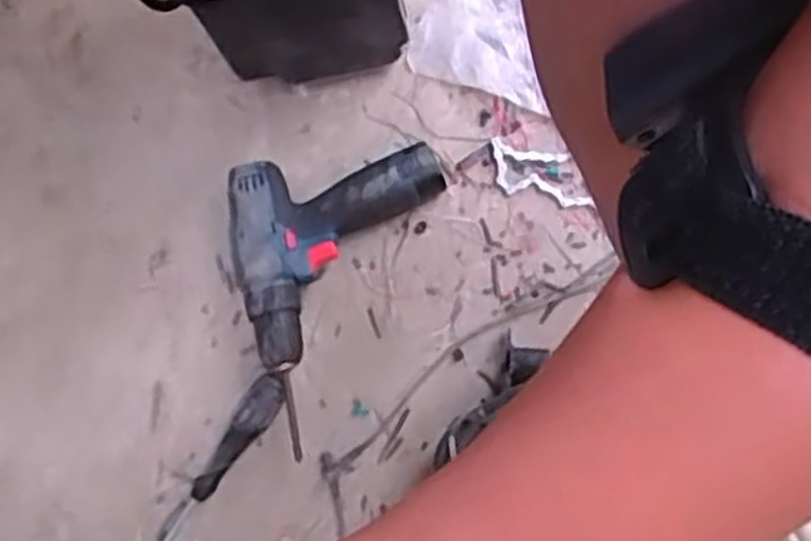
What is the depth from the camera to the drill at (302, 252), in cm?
78.5
